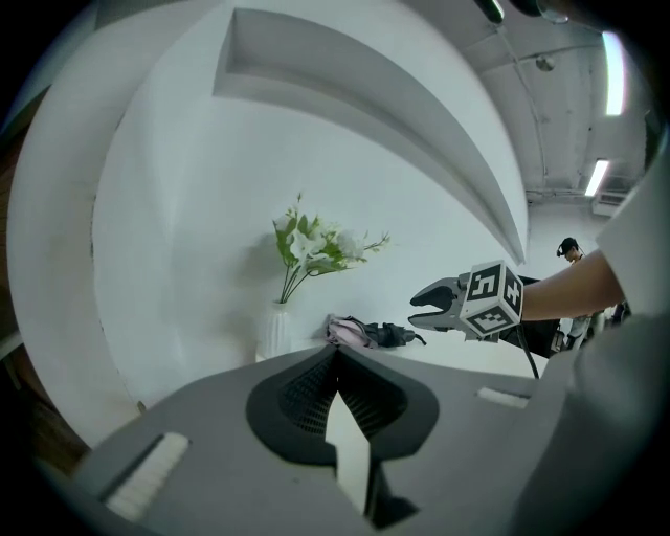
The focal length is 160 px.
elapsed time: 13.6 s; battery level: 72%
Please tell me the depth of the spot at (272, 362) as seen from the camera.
Approximately 7.9 cm.
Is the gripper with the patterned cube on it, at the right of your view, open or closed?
Its jaws are open.
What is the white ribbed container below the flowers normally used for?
It is normally used for holding and displaying flowers.
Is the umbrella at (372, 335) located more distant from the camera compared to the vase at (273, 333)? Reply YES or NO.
YES
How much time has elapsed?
13.6 s
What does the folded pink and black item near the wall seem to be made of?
Fabric
